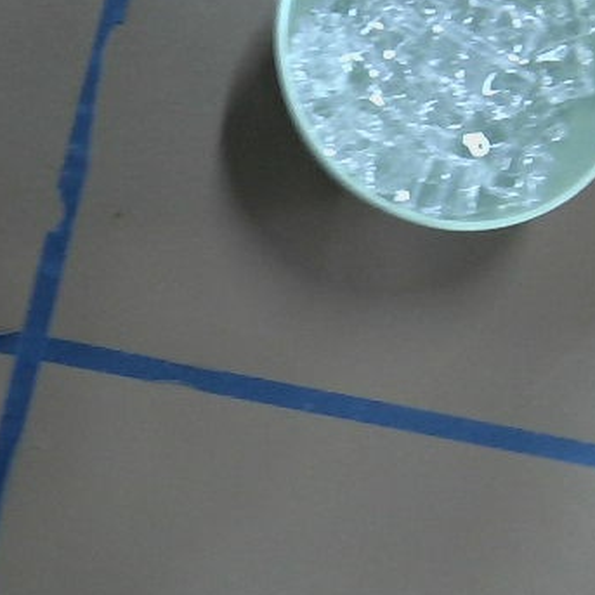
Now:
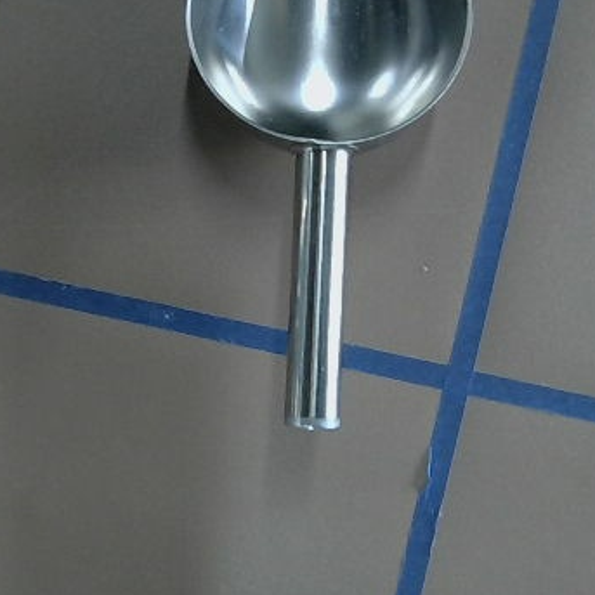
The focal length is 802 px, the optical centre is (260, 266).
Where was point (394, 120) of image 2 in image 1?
out of view
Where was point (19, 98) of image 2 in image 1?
[564, 272]
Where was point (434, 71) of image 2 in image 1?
out of view
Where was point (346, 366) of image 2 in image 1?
out of view
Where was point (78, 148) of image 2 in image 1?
out of view
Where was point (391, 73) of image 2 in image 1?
out of view
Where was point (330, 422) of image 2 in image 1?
out of view
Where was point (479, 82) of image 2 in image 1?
out of view
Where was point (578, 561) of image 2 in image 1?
out of view
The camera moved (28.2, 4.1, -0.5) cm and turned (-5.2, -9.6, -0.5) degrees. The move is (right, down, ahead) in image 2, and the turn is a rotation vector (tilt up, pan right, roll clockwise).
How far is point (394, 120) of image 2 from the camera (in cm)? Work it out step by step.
Same point in image 1: out of view, so can't triangulate
Depth ≈ 27.5 cm
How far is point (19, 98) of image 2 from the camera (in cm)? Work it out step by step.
Same point in image 1: (564, 272)
Lens distortion: small
Corrected for the turn = (564, 272) rotated by (5.2, 9.6, 0.5) degrees = (732, 200)
Parallax in x = 732 - 19 = 713 px
Pixels from centre = 732 - 260 = 472 px
Depth = (focal length * move right - pixels from centre * move ahead) / parallax = (802 * 28.2 - 472 * (-0.5)) / 713 = (22616.4 - (-236)) / 713 = 22852.4 / 713 = 32.1 cm
